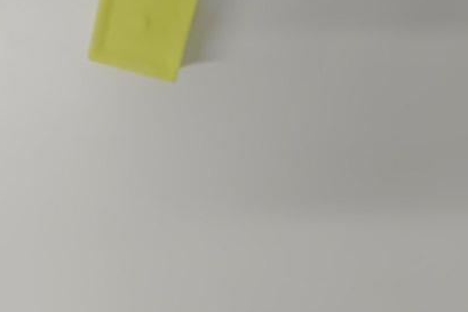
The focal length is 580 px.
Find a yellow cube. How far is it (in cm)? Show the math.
Location: (147, 9)
Edge pixels: (98, 10), (188, 34)
Size in pixels = √((188 − 98)² + (34 − 10)²) = 93 px
Actual size ≈ 5.2 cm
Distance = focal length × actual size / size in pixels = 580 × 5.2 / 93 = 32.4 cm
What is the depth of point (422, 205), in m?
0.428
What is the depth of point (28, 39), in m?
0.382
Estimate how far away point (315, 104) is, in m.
0.401
